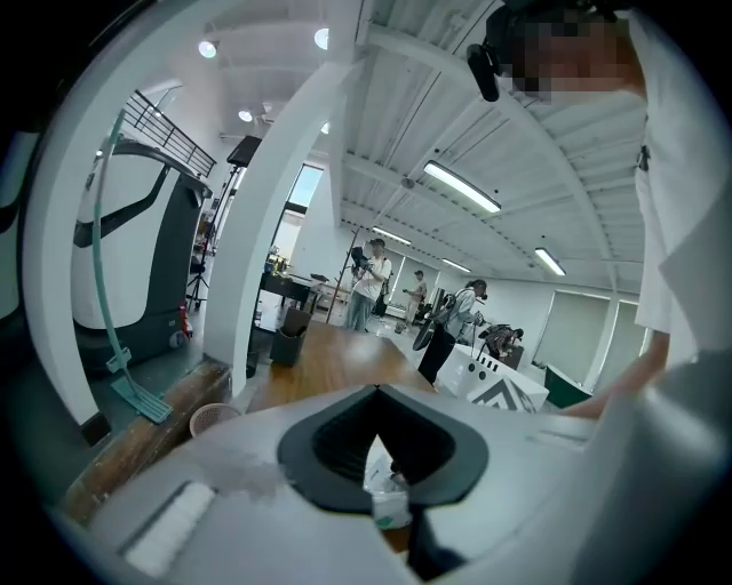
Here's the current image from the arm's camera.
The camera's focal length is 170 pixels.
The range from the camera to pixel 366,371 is 0.6 meters.
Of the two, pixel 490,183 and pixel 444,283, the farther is pixel 444,283.
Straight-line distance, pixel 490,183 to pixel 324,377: 2.8 meters.
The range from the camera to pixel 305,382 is 0.4 meters.
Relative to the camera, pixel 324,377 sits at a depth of 0.5 meters.
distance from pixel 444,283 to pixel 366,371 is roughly 4.5 meters
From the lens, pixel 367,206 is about 4.0 meters away.
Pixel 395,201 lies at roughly 3.3 meters from the camera.
